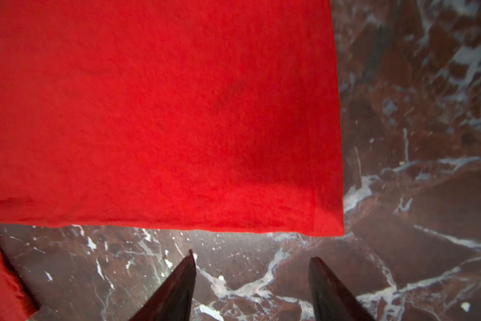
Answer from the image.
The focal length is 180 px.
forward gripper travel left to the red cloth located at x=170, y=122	6.9 centimetres
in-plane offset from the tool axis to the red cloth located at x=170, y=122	left by 5.7 centimetres, then up by 5.2 centimetres
